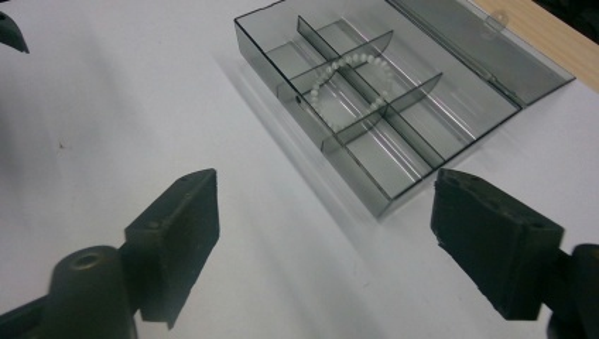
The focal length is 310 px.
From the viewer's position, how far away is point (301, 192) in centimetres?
21.9

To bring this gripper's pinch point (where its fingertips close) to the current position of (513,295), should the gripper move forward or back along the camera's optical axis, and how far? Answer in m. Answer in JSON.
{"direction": "back", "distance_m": 0.043}

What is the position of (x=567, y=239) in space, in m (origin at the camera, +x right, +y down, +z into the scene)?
(0.182, 0.048, 0.207)

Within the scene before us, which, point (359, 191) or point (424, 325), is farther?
point (359, 191)

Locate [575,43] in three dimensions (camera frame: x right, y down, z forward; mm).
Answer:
(291, -132, 321)

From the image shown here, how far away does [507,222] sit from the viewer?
69 millimetres

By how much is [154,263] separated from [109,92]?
246 millimetres

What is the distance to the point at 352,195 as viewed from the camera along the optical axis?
219 millimetres

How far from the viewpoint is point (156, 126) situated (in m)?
0.242

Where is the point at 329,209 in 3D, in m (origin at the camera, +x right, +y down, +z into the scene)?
(0.021, 0.028, 0.214)

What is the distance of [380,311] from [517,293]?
12.9cm

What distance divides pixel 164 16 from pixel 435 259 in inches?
12.69

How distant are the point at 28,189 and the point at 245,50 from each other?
0.188m

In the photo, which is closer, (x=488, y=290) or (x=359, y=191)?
(x=488, y=290)

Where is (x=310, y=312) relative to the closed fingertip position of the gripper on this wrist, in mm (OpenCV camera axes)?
(-2, 79, 71)

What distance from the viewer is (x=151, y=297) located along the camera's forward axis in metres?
0.066

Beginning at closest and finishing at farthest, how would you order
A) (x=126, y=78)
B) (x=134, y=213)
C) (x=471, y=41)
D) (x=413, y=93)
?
(x=134, y=213) < (x=413, y=93) < (x=126, y=78) < (x=471, y=41)

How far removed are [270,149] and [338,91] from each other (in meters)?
0.077

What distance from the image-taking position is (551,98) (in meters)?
0.265

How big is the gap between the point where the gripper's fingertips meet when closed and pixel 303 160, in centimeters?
12.0

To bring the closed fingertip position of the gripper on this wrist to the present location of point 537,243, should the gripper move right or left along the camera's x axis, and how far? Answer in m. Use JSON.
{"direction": "right", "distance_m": 0.042}

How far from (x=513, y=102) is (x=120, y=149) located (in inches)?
11.14

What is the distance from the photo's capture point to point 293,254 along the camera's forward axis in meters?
0.199

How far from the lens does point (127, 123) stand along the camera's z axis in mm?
242

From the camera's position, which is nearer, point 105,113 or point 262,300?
point 262,300

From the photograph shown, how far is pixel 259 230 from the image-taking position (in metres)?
0.205

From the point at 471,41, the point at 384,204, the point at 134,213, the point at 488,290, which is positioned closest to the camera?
the point at 488,290
